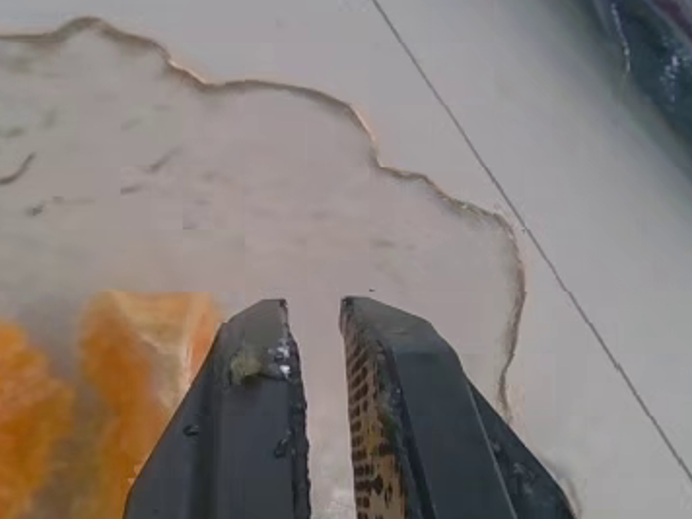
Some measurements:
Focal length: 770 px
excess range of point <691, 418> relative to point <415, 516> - 22.6 centimeters
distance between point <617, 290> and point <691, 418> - 5.2 centimeters
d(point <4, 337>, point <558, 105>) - 24.8 centimeters
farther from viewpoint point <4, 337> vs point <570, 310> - point <570, 310>
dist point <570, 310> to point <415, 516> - 23.0 centimeters
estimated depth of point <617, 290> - 29.9 centimeters
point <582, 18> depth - 35.5 centimeters
